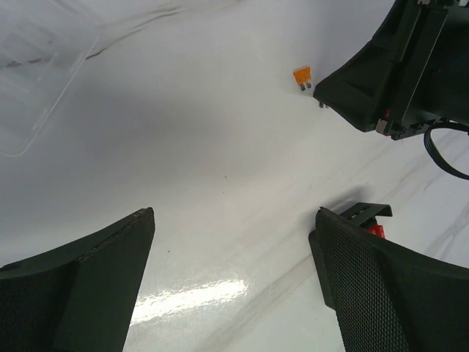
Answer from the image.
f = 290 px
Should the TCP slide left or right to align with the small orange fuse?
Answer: Right
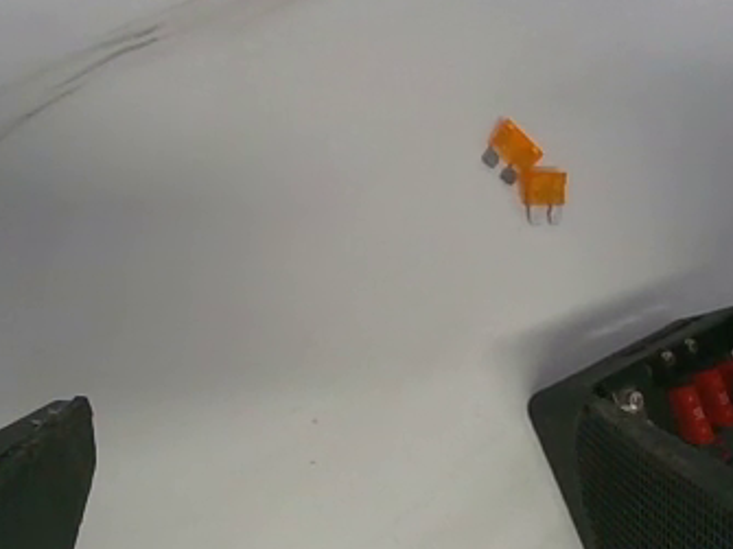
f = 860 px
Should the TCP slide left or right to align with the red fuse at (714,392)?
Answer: Right
